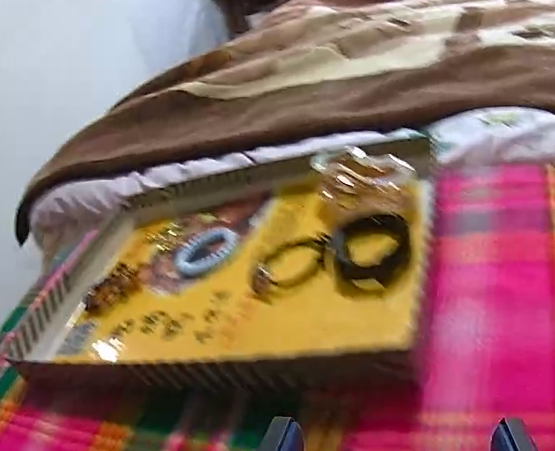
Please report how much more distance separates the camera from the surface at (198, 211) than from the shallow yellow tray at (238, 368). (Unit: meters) ~0.242 m
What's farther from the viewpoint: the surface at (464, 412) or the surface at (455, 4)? the surface at (455, 4)
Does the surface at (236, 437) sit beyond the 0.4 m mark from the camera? nope
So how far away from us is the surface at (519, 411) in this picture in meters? ~0.191 m
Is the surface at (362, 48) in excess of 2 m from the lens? nope
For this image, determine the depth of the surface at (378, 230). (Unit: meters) ~0.344 m
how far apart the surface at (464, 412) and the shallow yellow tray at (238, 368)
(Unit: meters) ~0.117 m
